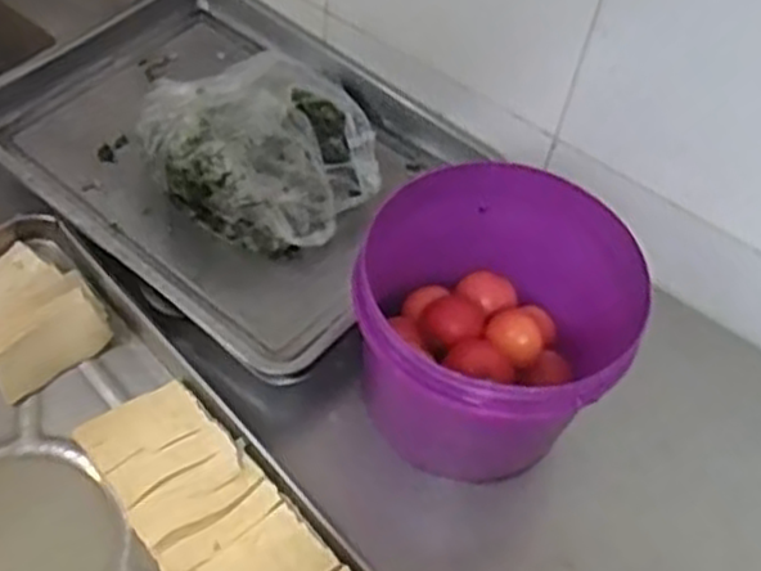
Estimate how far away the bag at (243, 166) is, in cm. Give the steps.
Endpoints: (135, 134), (374, 134)
Physical span: about 24.4 cm
Apparent span = 374 - 135 = 239 px
Focal length: about 930 px
Distance from the camera = focal length * physical span / apparent span = 930 * 24.4 / 239 = 94.9 cm
